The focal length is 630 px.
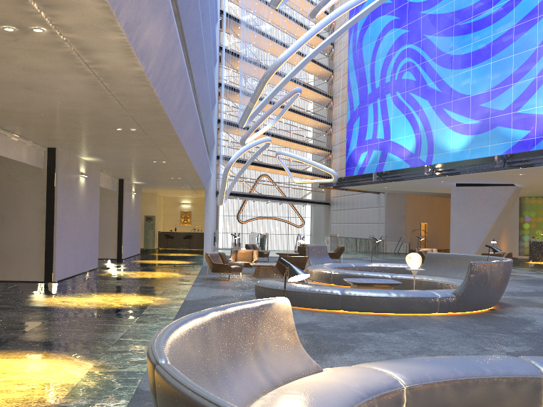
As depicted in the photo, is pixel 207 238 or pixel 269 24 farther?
pixel 269 24

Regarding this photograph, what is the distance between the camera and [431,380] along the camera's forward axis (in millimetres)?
5026

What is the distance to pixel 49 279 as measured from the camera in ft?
51.7

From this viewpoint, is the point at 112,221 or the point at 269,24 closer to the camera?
the point at 112,221

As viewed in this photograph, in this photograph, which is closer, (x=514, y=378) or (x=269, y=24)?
(x=514, y=378)

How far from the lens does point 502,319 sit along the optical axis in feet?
37.0

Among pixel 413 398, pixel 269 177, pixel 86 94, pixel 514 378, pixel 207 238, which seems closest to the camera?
pixel 413 398

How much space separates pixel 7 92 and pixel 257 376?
680cm

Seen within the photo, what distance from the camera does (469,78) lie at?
3123 centimetres

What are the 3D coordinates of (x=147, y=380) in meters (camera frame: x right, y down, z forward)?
(-1.22, 1.74, 6.13)

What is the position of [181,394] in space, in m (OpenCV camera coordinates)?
(-0.31, 0.66, 2.14)

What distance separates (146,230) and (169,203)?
17.5 ft

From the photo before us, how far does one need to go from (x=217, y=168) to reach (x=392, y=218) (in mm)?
14662

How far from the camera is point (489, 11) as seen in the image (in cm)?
3008

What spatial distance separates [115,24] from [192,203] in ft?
124

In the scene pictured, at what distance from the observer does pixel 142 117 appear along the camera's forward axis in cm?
1132

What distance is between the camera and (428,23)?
1360 inches

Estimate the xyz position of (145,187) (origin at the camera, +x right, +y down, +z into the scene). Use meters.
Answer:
(-6.61, -0.84, 32.99)

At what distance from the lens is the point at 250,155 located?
48771mm

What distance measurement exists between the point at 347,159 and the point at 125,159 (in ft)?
83.9

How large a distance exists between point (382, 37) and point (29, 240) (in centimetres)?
2868

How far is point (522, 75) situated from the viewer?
27946mm

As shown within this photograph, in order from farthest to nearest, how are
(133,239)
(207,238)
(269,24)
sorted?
1. (269,24)
2. (207,238)
3. (133,239)
